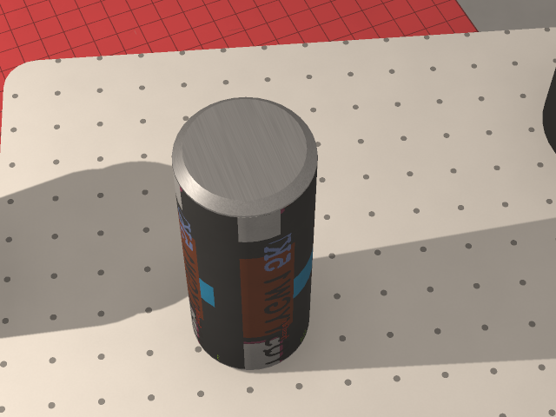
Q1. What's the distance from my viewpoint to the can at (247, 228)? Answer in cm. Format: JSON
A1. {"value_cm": 42.6}

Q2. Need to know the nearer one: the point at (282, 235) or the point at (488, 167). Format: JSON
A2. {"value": "point at (282, 235)"}

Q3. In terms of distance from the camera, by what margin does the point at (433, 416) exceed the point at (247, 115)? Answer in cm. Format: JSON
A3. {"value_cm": 8.0}

